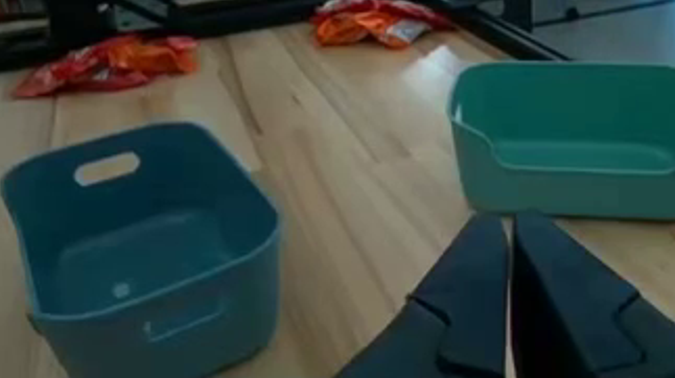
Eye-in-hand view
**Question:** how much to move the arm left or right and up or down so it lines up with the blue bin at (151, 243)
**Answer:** left 16.4 centimetres / down 13.9 centimetres

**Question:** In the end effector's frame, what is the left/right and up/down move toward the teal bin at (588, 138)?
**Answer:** right 9.9 centimetres / down 11.3 centimetres

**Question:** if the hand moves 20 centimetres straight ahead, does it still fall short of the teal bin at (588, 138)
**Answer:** yes

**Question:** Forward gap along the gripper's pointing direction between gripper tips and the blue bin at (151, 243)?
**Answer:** around 23.7 centimetres

